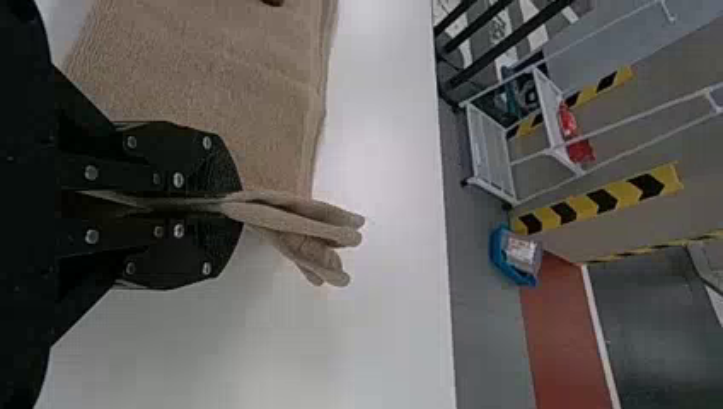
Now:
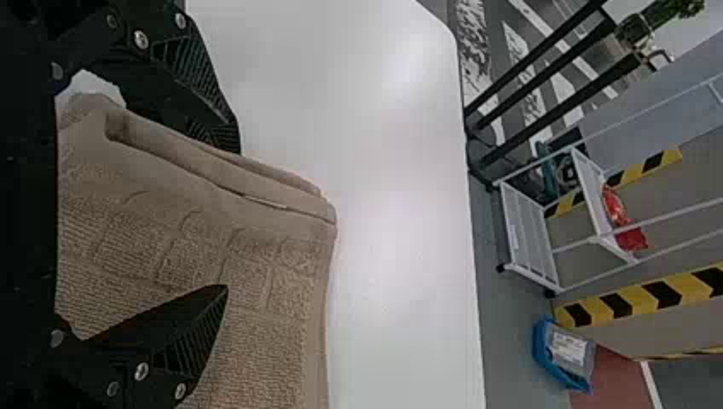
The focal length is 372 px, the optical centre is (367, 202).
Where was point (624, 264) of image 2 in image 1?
[573, 176]
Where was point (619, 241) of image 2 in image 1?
[570, 152]
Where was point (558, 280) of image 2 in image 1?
[515, 193]
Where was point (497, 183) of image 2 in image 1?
[463, 104]
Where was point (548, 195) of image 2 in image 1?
[510, 117]
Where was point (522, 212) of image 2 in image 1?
[485, 131]
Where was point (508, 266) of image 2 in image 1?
[471, 180]
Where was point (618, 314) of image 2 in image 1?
[564, 220]
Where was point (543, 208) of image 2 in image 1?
[505, 130]
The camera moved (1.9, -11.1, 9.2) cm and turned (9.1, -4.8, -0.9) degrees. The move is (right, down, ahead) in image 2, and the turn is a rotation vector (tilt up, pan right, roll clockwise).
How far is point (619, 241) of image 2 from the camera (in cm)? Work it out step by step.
Same point in image 1: (570, 152)
Lens distortion: small
Corrected for the turn = (570, 152) rotated by (-9.1, 4.8, 0.9) degrees = (611, 214)
Disparity in y = 214 - 241 = -27 px
Pixels from centre = 214 - 202 = 12 px
Depth = (focal length * move down - pixels from centre * move ahead) / disparity = (372 * (-11.1) - 12 * 9.2) / (-27) = (-4129.2 - 110.4) / (-27) = -4239.6 / (-27) = 157.0 cm
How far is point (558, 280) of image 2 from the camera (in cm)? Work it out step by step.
Same point in image 1: (515, 193)
Lens distortion: small
Corrected for the turn = (515, 193) rotated by (-9.1, 4.8, 0.9) degrees = (554, 256)
Disparity in y = 256 - 280 = -24 px
Pixels from centre = 256 - 202 = 54 px
Depth = (focal length * move down - pixels from centre * move ahead) / disparity = (372 * (-11.1) - 54 * 9.2) / (-24) = (-4129.2 - 496.8) / (-24) = -4626 / (-24) = 192.8 cm
